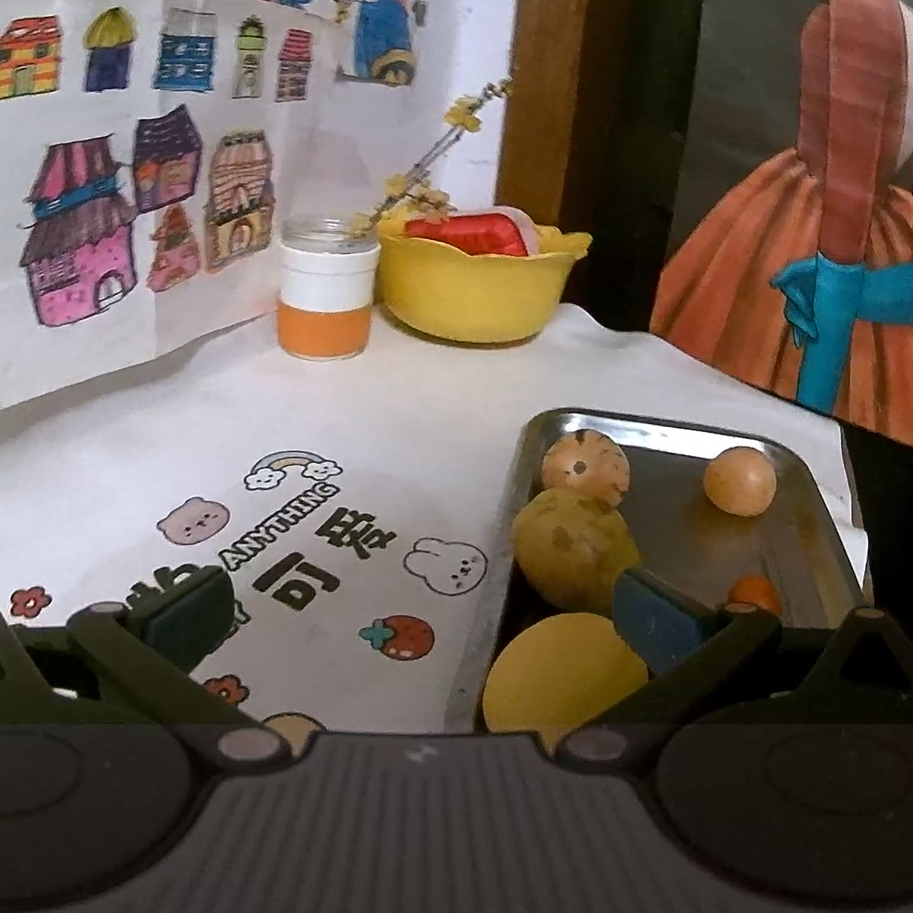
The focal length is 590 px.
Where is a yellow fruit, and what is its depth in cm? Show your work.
Position in the image: (571, 546)
Edge pixels: (543, 597), (600, 500)
Apparent size = √((600 − 543)² + (597 − 500)²) = 113 px
Real size ≈ 5.0 cm
Depth = focal length × real size / apparent size = 590 × 5.0 / 113 = 26.1 cm
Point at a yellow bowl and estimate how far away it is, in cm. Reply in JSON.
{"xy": [438, 290], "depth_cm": 48.9}
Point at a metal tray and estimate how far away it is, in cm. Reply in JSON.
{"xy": [700, 550], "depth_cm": 30.7}
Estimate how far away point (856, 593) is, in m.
0.25
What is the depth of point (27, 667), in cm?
6.5
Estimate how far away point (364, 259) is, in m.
0.45
